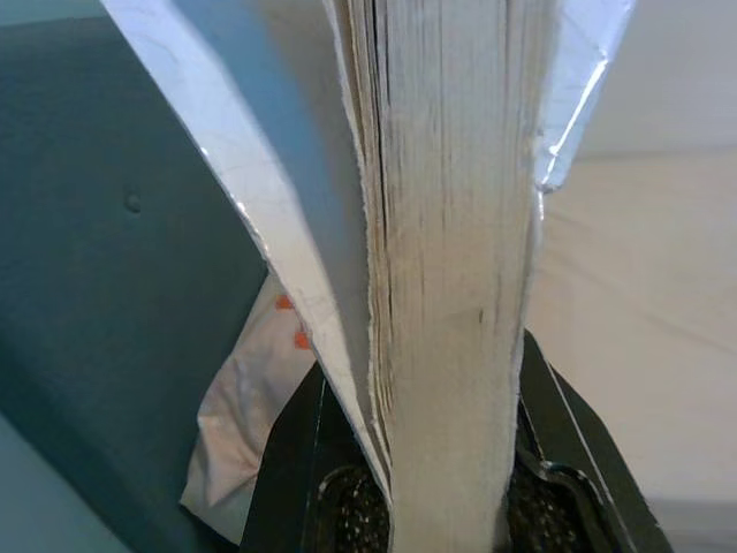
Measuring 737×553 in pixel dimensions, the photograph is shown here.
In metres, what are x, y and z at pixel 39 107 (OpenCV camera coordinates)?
(-0.320, -0.164, 0.450)

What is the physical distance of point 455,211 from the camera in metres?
0.06

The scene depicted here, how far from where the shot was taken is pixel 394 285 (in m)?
0.06

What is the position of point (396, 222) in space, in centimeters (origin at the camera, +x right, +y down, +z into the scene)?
(0.4, -0.7, 6.2)

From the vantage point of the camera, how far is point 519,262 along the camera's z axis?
0.06 meters

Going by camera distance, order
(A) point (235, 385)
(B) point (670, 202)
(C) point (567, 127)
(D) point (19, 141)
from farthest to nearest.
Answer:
(B) point (670, 202)
(A) point (235, 385)
(D) point (19, 141)
(C) point (567, 127)

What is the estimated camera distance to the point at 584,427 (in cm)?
6.8

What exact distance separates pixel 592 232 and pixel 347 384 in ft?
2.98

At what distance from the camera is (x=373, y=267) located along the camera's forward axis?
6.3 cm

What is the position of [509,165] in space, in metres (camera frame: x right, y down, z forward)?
(0.018, -0.014, 0.060)

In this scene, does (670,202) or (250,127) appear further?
(670,202)

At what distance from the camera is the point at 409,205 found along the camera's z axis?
0.06m

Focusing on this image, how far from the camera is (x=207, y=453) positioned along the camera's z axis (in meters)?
0.60

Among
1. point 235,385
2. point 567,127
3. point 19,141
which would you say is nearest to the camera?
point 567,127

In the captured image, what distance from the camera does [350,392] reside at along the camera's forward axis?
0.06m

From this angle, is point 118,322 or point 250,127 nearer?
point 250,127

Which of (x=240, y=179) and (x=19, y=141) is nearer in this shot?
(x=240, y=179)

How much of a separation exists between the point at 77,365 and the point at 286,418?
0.51 meters

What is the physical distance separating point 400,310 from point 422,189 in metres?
0.02

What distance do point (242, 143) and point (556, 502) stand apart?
0.06 meters

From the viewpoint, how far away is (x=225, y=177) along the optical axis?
6.1cm

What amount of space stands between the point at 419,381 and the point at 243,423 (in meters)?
0.58
